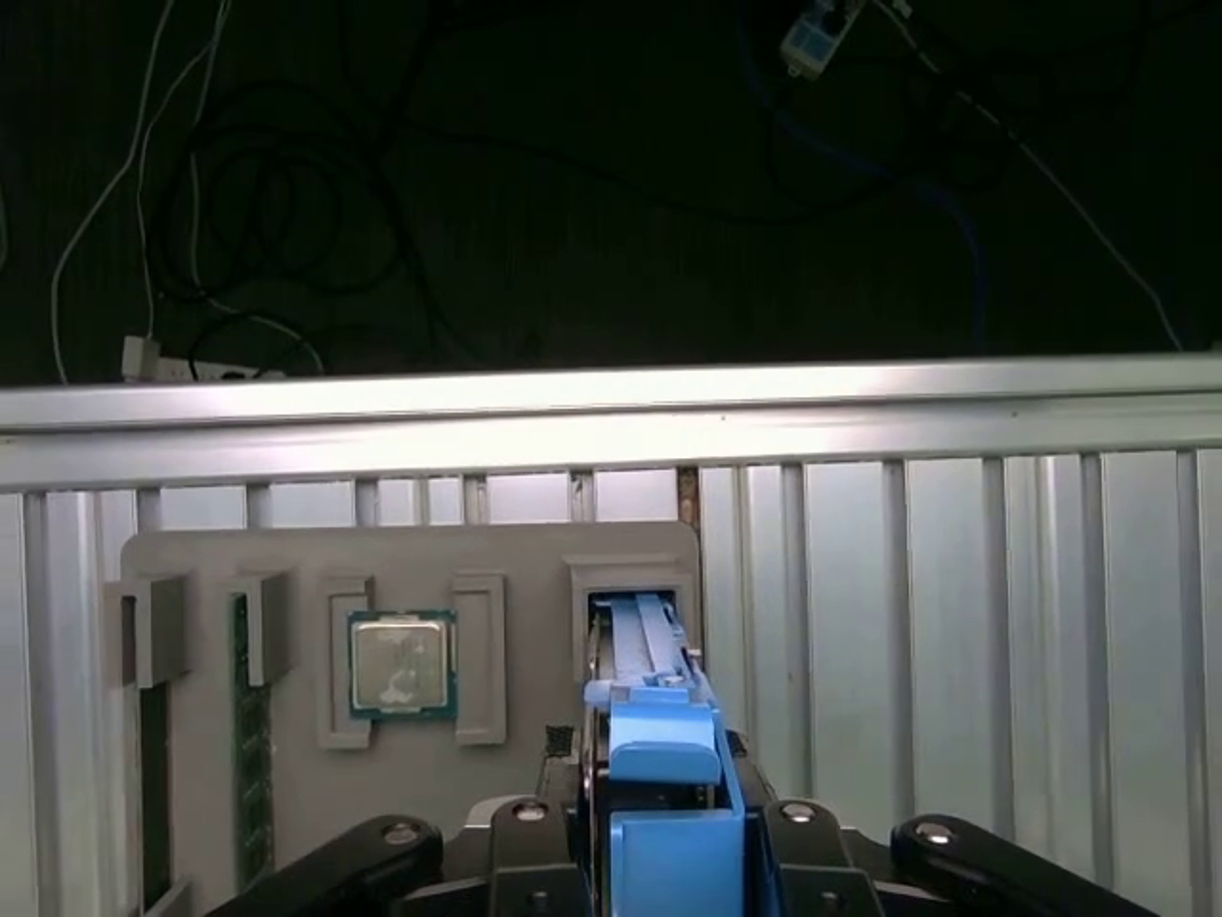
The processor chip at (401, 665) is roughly 36 millimetres across.
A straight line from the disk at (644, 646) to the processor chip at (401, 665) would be 110 millimetres long.
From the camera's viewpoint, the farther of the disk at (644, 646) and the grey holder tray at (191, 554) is the grey holder tray.
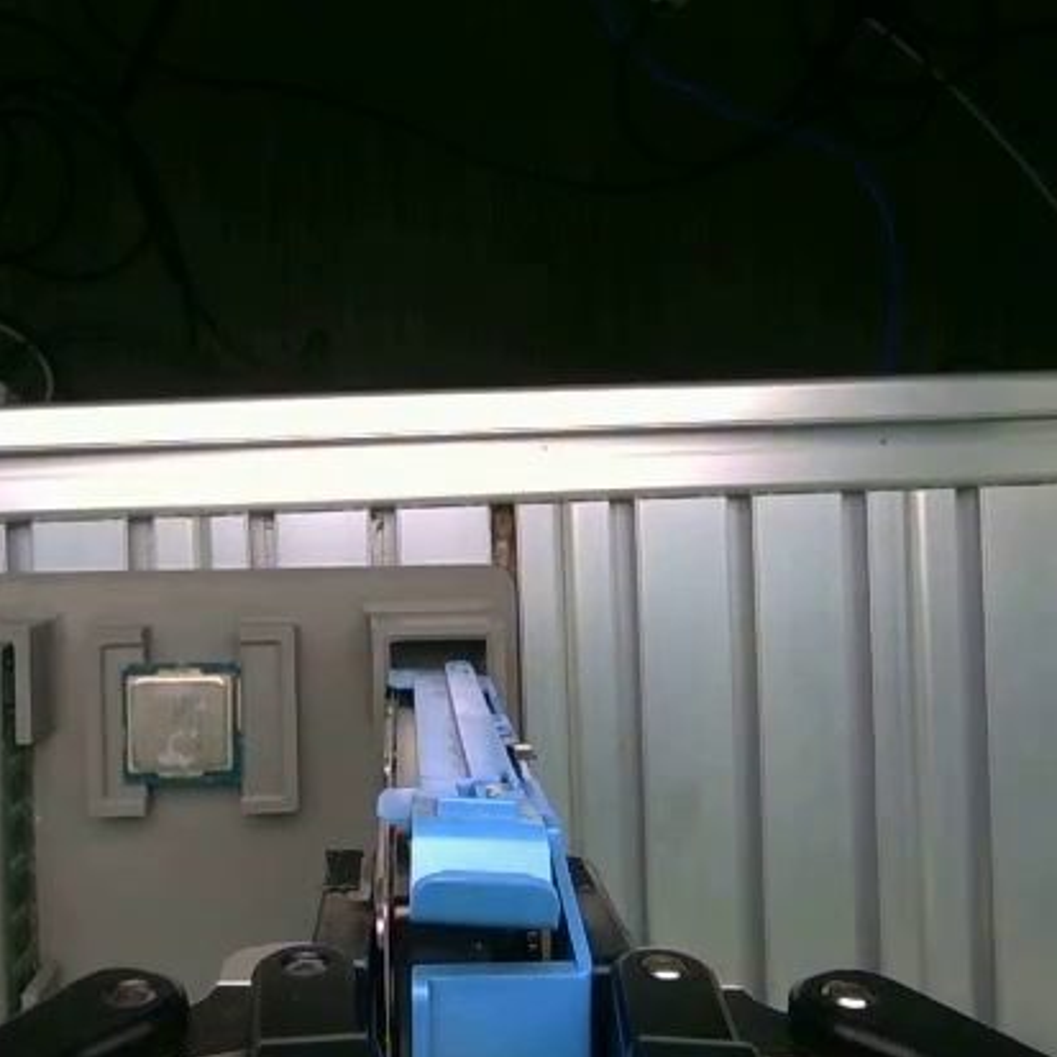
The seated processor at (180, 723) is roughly 37 millimetres across.
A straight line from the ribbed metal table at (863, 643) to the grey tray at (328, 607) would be 182 millimetres long.
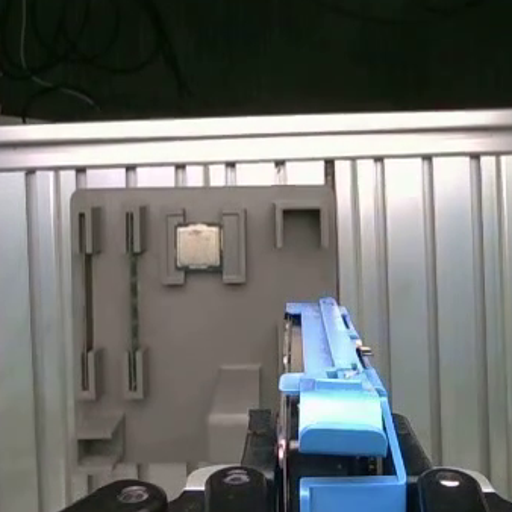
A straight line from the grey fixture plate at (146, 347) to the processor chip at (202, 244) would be 93 millimetres long.
